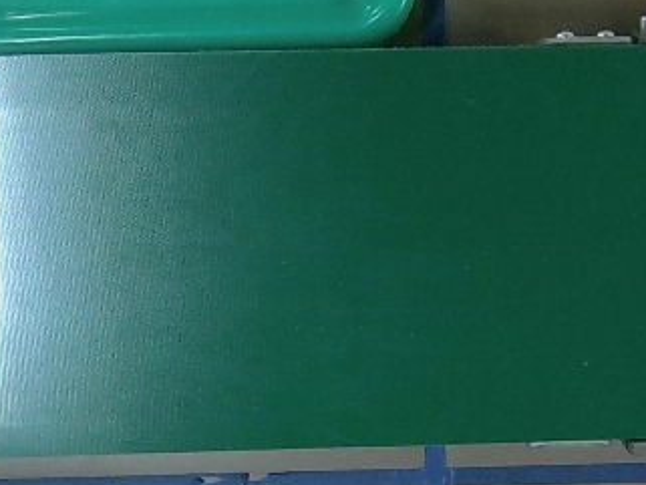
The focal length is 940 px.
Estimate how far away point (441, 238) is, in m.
0.35
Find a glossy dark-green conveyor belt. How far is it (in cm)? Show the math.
Pixel: (53, 254)
Opposite edges: (308, 53), (317, 446)
Size in the image = √((317 - 308)² + (446 - 53)²) = 393 px
Physical size ≈ 14.6 cm
Depth = focal length · physical size / size in the image = 940 · 14.6 / 393 = 34.9 cm
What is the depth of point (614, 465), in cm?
44.4
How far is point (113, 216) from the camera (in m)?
0.34
